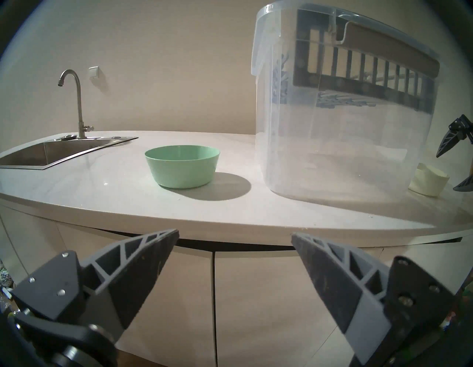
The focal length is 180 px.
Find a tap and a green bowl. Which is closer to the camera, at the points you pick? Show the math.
Tap: pixel (82, 129), depth ≈ 68.8 cm
Green bowl: pixel (176, 166), depth ≈ 23.7 cm
Comparison: 23.7 < 68.8
Answer: green bowl
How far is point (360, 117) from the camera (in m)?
0.196
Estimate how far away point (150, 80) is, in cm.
105.1
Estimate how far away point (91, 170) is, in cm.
33.1
